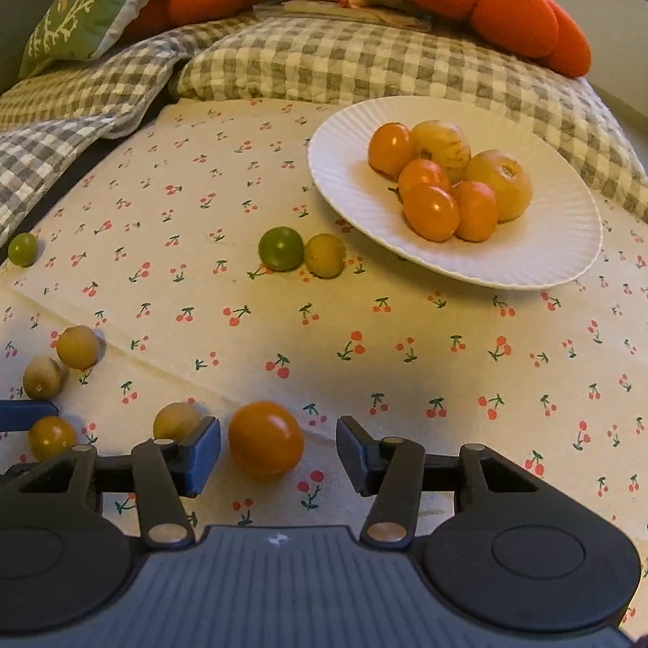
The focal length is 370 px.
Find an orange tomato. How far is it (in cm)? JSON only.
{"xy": [266, 440], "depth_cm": 13.7}
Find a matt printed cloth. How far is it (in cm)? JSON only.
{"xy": [380, 349], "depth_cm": 19.6}
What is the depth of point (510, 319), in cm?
19.3
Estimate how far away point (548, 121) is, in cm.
23.6
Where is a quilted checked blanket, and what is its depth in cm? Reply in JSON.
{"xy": [330, 55], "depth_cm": 29.6}
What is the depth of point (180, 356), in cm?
20.8
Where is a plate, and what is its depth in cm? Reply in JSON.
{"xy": [340, 165], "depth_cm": 22.6}
